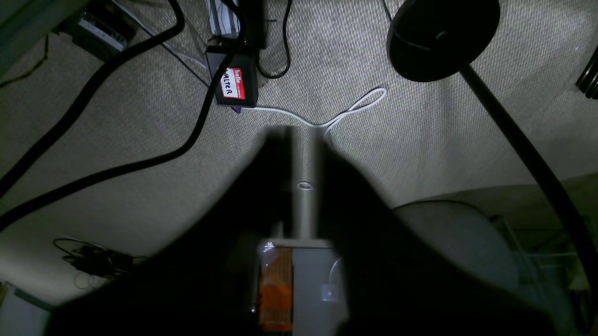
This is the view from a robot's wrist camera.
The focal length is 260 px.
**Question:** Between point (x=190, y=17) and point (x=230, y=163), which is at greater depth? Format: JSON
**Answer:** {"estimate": "point (x=230, y=163)"}

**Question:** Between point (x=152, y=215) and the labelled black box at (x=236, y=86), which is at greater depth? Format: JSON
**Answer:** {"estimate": "point (x=152, y=215)"}

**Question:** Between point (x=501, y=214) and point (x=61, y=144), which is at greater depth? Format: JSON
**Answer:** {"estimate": "point (x=501, y=214)"}

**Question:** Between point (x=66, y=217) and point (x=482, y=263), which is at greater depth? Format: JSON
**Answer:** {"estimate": "point (x=66, y=217)"}

